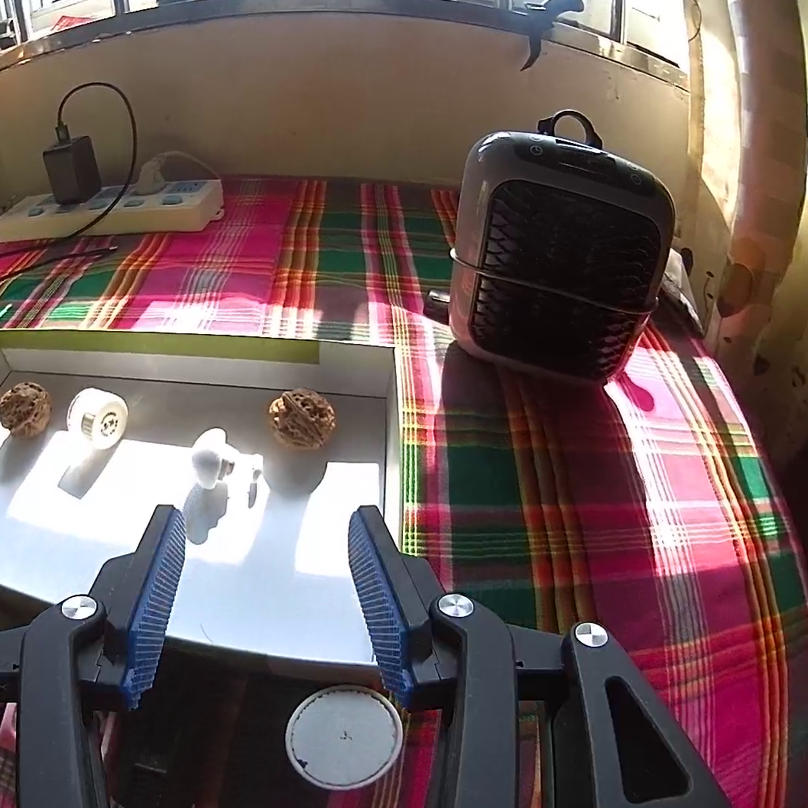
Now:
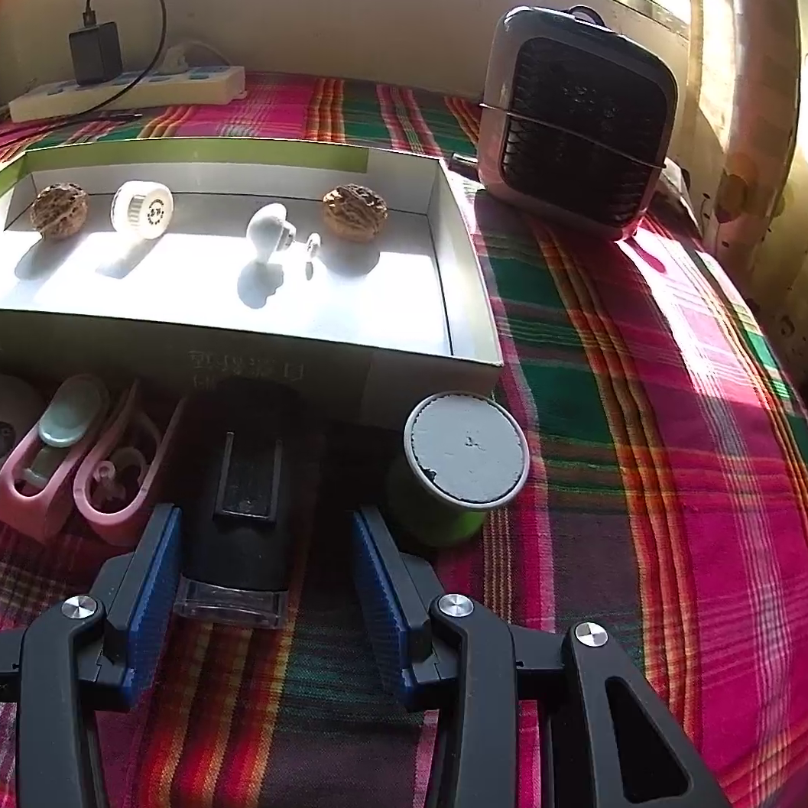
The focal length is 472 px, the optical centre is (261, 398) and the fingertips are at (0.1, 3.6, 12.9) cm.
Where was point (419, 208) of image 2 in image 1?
[378, 391]
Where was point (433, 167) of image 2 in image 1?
[390, 354]
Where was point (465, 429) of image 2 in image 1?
[342, 725]
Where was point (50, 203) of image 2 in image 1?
[13, 410]
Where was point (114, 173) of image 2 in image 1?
[77, 359]
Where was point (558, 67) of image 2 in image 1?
[535, 210]
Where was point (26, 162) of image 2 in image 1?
out of view
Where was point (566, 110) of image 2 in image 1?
[543, 255]
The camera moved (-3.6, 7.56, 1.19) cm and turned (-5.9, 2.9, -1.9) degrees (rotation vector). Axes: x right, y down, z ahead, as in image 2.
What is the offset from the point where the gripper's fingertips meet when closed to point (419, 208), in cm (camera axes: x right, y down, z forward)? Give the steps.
Same point in image 1: (378, 391)
Lens distortion: too large to triangulate
Estimated depth ~ 22.6 cm
Right of the camera ~ 8.4 cm
Down from the camera ~ -10.1 cm
Offset = (right, down, depth) - fingertips = (8.4, -10.1, 22.6) - (0.1, 3.6, 12.9) = (8.3, -13.7, 9.7) cm
If I closed now, would that point be between the fingertips? no
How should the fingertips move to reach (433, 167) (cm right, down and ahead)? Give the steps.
Same point in image 1: (390, 354)
Lens distortion: too large to triangulate
Estimated depth ~ 20.6 cm
Right of the camera ~ 8.7 cm
Down from the camera ~ -11.7 cm
Offset = (right, down, depth) - fingertips = (8.7, -11.7, 20.6) - (0.1, 3.6, 12.9) = (8.6, -15.3, 7.7) cm
If I closed now, would that point be between the fingertips? no
